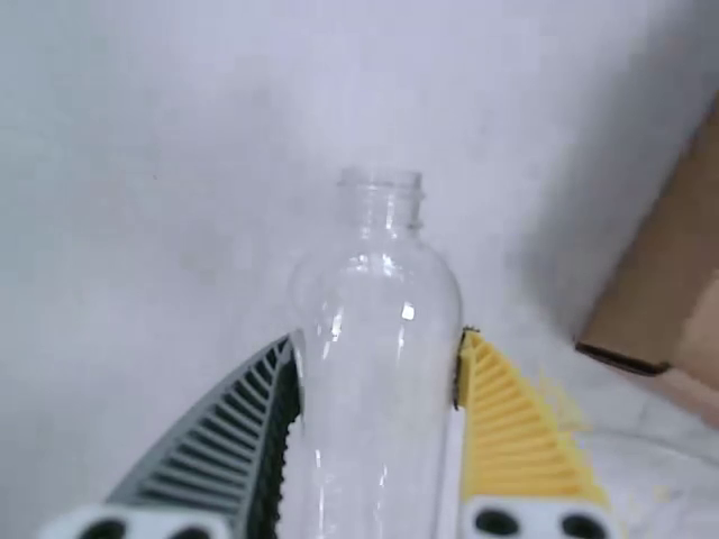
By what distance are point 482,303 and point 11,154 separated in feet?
0.524

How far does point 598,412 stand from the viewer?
0.175 m

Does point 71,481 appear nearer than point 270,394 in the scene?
No

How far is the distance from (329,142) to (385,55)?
0.110 ft

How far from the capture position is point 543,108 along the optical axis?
165 mm

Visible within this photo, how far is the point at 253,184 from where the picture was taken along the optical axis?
0.539 ft

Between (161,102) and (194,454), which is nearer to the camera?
(194,454)

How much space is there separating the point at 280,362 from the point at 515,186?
9.6 centimetres

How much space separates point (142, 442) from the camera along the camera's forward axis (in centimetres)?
17.0

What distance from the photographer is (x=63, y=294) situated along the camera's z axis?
167mm

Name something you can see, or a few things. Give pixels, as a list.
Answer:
- uncapped clear bottle (376,304)
- cardboard box (663,304)

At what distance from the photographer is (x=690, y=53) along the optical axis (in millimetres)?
166

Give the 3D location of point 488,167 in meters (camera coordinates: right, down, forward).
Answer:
(0.041, -0.034, 0.165)

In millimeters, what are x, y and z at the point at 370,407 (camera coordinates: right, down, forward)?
(2, 32, 121)

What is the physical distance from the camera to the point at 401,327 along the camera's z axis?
117 millimetres

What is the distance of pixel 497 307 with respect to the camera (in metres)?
0.167

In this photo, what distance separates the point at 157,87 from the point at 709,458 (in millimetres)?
230
